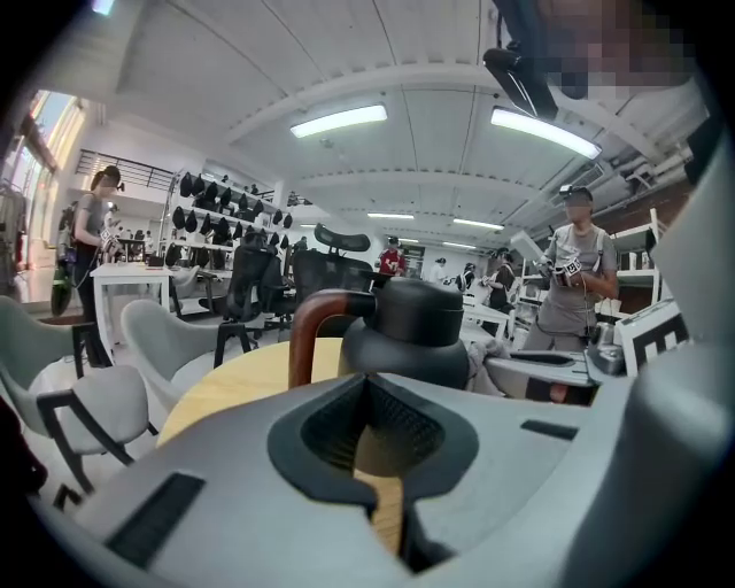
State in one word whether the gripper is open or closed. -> Open
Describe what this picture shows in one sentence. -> A gripper faces a black kettle on a round wooden table, in a large white room with chairs, shelves and several people standing in the background.
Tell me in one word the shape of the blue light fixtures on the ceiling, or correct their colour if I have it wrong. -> White
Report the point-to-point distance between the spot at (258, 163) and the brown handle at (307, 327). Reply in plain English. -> distance from the spot at (258, 163) to the brown handle at (307, 327) is roughly 3.89 m
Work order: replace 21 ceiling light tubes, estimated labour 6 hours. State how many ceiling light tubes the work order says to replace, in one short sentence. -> The work order says to replace 21 ceiling light tubes.
